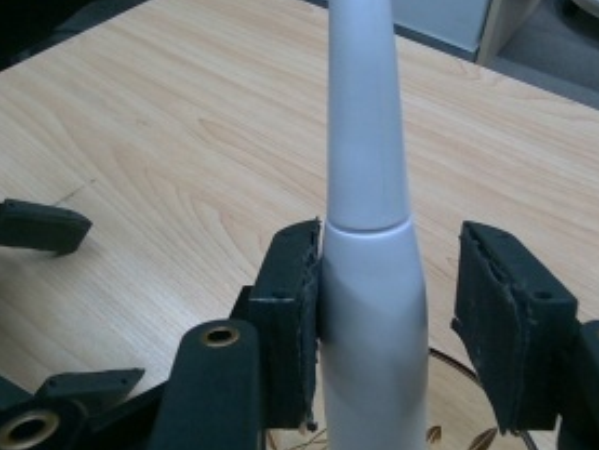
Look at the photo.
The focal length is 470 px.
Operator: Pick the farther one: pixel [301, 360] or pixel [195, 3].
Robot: pixel [195, 3]
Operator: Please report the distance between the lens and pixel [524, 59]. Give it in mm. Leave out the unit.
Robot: 1351
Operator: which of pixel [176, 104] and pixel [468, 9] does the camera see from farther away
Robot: pixel [468, 9]
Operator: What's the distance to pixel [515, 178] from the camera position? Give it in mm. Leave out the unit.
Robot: 287
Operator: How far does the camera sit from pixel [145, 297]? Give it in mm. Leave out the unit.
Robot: 247
